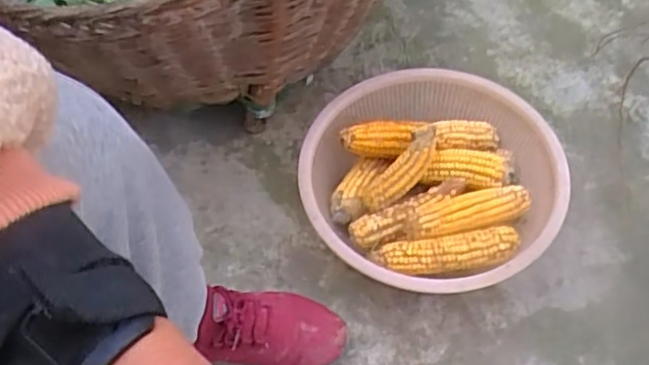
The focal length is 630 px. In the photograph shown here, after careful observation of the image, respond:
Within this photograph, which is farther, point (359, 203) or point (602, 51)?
point (602, 51)

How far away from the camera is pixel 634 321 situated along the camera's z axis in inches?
27.05

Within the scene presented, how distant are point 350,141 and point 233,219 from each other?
7.09 inches

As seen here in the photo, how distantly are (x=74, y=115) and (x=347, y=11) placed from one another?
46.8cm

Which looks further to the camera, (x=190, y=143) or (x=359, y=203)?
(x=190, y=143)

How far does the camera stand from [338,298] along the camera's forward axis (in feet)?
2.376

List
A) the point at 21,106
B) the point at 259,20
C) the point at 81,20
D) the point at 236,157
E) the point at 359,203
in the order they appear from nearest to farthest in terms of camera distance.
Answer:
the point at 21,106
the point at 81,20
the point at 259,20
the point at 359,203
the point at 236,157

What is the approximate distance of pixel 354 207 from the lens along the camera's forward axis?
73.0 centimetres

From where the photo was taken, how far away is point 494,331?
69.0cm

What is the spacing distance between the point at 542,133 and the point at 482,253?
0.157 m

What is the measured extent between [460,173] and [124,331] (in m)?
0.566

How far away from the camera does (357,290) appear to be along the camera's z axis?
2.379 feet

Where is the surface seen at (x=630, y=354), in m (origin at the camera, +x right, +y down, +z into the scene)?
(0.322, 0.180, 0.667)

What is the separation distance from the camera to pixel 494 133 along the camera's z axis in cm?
75.8

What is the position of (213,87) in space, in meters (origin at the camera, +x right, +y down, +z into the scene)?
(-0.128, -0.109, 0.728)

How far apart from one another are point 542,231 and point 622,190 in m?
0.186

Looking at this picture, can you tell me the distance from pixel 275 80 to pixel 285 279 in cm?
23.2

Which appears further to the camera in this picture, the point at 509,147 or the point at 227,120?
the point at 227,120

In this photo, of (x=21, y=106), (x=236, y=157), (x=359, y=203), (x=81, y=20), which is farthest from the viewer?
(x=236, y=157)

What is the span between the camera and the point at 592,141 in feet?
2.639

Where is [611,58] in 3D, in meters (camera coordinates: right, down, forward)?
(0.397, -0.172, 0.877)

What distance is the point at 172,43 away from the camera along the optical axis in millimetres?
636

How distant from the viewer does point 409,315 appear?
0.707 m
